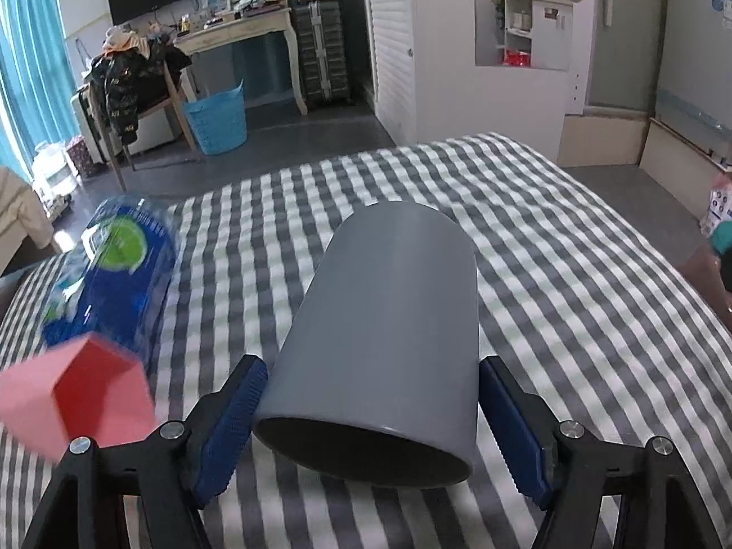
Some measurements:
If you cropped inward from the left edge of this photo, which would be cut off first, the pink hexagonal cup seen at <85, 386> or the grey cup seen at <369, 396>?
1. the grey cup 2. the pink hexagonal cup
2.
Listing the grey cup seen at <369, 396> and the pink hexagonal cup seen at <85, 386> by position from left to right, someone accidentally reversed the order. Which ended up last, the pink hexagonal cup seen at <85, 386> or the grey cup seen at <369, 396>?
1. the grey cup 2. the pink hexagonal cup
2.
